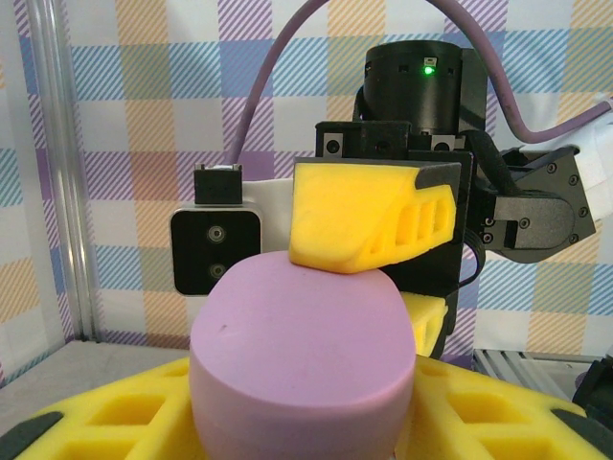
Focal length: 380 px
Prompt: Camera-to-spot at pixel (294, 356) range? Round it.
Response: Roughly 6 centimeters.

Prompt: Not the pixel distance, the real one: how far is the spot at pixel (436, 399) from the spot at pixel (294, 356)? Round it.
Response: Roughly 3 centimeters.

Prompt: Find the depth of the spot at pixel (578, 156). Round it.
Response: Roughly 22 centimeters.

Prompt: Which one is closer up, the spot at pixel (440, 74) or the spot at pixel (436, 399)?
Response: The spot at pixel (436, 399).

